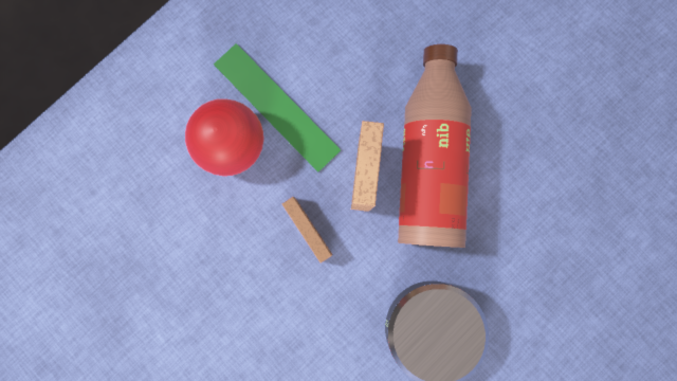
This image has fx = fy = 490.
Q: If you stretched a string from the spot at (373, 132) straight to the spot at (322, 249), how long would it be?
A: 11.9 cm
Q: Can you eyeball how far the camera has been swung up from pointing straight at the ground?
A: 5°
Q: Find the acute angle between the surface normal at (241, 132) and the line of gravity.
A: 38°
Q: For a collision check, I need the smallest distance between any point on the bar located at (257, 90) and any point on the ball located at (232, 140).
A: 1.6 cm
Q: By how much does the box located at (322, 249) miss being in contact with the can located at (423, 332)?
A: 6.9 cm
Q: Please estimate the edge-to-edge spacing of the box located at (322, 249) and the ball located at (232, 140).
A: 4.2 cm
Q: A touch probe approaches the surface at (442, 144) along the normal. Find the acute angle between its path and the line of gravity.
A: 1°
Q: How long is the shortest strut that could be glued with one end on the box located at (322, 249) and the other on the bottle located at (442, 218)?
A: 5.8 cm
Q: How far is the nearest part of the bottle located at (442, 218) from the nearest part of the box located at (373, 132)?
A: 2.2 cm
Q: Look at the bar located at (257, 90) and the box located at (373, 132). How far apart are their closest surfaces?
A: 1.5 cm
